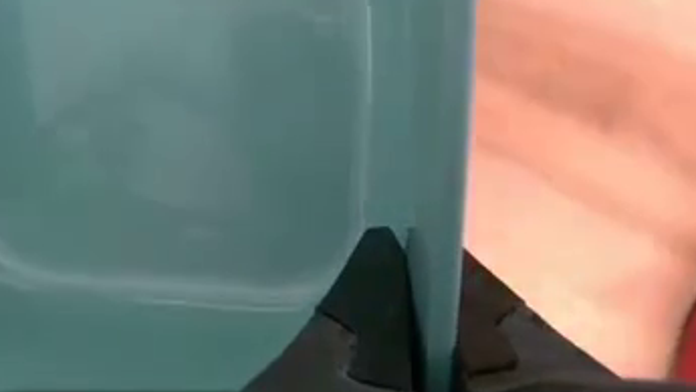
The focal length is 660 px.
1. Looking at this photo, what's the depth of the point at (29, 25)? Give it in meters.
0.152 meters
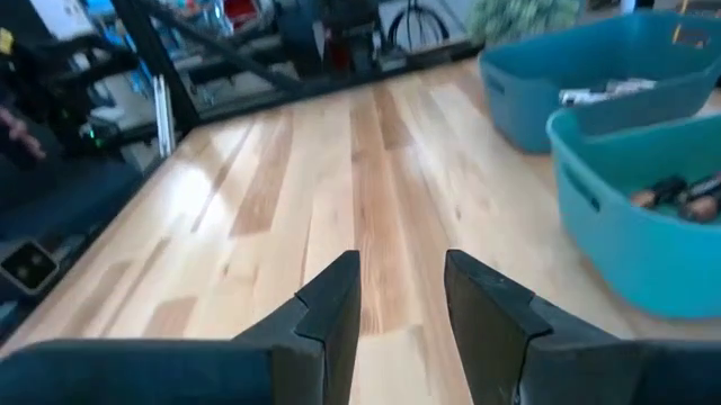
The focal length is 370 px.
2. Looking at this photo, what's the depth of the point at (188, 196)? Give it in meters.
0.480 meters
